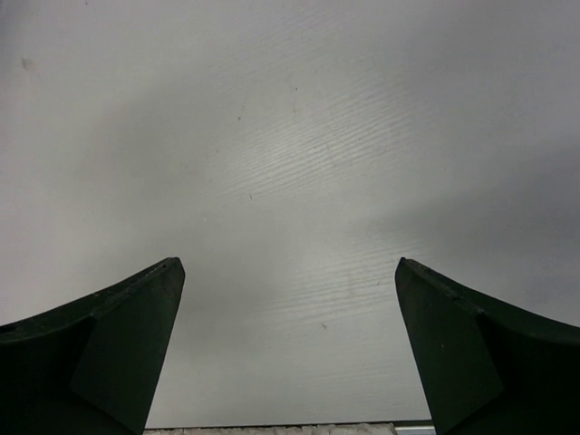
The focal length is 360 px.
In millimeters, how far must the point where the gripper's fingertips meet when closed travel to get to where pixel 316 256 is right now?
157

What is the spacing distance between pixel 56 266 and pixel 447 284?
0.46m

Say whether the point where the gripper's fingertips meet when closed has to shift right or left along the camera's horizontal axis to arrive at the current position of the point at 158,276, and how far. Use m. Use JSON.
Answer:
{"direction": "left", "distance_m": 0.045}

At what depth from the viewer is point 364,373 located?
0.30 m

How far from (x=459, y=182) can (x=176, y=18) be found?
275 mm

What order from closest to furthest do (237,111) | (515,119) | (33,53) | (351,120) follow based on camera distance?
(515,119) < (351,120) < (237,111) < (33,53)

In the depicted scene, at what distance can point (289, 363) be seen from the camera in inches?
13.03

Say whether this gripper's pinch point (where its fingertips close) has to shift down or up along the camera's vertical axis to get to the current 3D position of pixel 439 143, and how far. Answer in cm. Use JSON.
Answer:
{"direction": "up", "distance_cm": 7.3}

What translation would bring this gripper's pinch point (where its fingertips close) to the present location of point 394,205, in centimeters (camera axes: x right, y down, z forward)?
(8.2, -2.9, 12.4)

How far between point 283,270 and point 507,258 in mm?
174

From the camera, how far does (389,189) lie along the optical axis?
0.894 ft

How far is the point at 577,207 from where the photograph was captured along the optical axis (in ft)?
0.76

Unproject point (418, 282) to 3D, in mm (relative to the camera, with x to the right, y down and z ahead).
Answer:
(45, 23, 122)

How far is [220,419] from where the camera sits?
1.227 feet

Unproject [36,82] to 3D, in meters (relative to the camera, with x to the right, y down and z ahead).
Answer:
(-0.277, -0.148, 0.390)

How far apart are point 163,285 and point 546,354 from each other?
11.2 cm

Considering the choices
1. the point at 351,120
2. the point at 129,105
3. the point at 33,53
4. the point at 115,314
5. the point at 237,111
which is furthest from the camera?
the point at 33,53

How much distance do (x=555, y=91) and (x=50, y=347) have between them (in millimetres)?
289

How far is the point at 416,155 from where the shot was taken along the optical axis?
0.860 feet

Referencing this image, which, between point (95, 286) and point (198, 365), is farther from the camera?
point (95, 286)

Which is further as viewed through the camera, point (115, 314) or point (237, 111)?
point (237, 111)

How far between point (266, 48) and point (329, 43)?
0.171 feet

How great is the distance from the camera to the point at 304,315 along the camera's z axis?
12.47 inches

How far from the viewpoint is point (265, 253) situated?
1.051 ft

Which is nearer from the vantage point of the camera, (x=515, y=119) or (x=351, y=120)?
(x=515, y=119)

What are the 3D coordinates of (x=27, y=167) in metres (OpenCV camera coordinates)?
(-0.307, -0.058, 0.418)

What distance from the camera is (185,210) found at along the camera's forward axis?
1.131 feet
